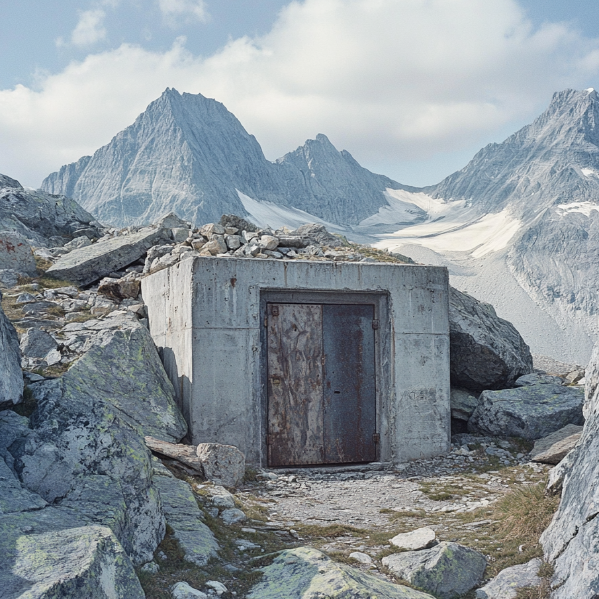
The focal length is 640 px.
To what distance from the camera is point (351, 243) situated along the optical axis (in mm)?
12109

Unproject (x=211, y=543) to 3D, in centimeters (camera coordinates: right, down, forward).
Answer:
(-66, 182, 470)

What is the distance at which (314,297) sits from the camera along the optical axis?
887 centimetres

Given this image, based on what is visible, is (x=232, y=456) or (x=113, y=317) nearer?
(x=232, y=456)

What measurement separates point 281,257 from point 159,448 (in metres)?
3.72

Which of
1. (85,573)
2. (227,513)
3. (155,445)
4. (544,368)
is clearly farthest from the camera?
(544,368)

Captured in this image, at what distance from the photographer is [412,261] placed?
10.7 m

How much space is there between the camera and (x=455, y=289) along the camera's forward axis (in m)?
11.2

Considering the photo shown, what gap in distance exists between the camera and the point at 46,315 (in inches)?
407

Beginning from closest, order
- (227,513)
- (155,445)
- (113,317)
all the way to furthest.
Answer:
(227,513) < (155,445) < (113,317)

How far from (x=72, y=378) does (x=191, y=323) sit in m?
1.57

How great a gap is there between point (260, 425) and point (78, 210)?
12.3 metres

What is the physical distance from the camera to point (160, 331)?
31.0ft

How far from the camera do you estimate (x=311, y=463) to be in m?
8.57

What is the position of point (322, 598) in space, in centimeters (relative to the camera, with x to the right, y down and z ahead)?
(13, 169, 355)

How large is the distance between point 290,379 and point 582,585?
5.24m

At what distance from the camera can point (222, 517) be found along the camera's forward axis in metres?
5.62

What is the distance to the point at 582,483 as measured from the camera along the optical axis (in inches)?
173

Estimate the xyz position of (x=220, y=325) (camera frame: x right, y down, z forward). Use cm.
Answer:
(-103, 35, 827)

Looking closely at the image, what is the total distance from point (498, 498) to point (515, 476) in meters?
1.20

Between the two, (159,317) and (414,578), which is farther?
(159,317)

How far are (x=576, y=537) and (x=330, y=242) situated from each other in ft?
24.1

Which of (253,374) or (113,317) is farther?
(113,317)
